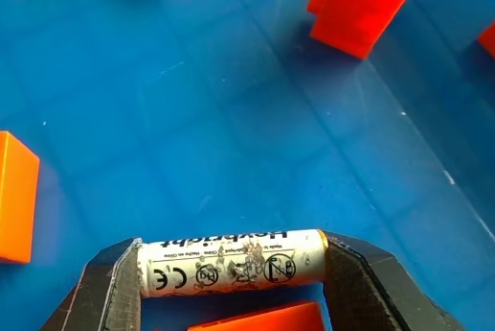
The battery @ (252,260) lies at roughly 9.6 cm from the camera.
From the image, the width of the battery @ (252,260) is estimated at 1.4 cm.
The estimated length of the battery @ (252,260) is 4.8 cm.
